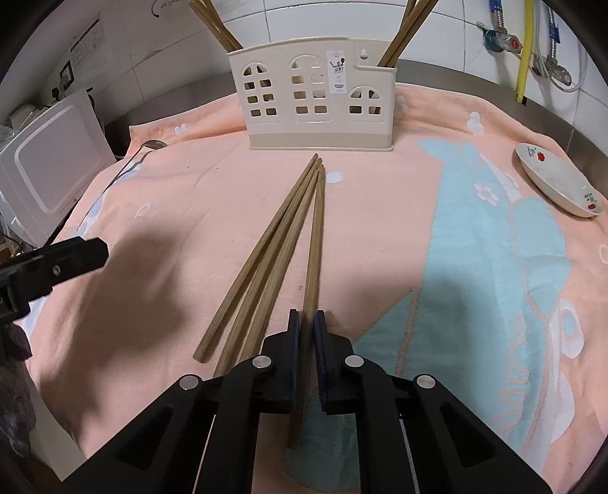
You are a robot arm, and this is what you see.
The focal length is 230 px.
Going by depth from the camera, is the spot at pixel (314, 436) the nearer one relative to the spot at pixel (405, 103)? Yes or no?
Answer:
yes
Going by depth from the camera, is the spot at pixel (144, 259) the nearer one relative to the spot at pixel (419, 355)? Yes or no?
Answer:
no
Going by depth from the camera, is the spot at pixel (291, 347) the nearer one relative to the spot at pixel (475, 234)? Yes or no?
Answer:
yes
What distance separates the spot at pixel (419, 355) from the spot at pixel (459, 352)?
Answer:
2.6 centimetres
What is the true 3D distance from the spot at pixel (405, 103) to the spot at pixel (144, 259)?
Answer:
41.1 centimetres
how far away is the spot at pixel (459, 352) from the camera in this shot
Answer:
10.4 centimetres
